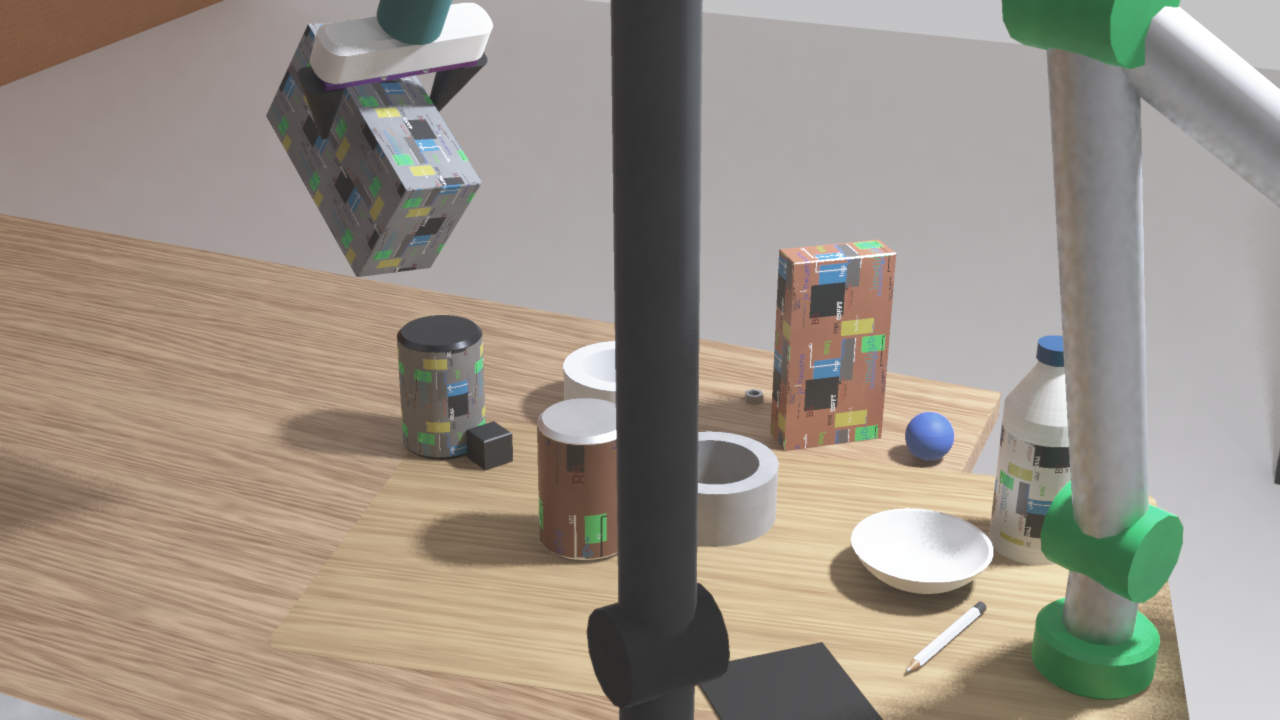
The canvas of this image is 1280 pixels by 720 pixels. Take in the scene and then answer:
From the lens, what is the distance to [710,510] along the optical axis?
4.092 feet

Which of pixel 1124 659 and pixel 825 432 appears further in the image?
pixel 825 432

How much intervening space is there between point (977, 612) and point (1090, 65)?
46.8cm

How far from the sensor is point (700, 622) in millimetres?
889

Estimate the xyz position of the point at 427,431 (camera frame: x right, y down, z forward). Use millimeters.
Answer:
(-184, 62, 1374)

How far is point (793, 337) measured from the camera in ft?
4.474

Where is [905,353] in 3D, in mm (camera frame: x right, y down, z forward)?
(525, -13, 3132)

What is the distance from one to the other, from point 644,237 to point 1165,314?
2.765 meters

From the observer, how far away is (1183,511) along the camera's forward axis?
257.6cm

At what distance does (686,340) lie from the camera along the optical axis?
81.4 centimetres

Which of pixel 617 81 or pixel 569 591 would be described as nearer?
pixel 617 81

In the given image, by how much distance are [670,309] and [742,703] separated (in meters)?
0.378

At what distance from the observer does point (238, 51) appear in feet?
17.434

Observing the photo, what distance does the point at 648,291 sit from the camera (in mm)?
798

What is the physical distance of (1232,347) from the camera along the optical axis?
3.172m

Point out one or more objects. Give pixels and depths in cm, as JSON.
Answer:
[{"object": "box", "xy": [831, 343], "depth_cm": 137.7}]

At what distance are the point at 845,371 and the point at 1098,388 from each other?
431 mm

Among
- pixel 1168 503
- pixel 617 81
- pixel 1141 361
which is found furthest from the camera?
pixel 1168 503
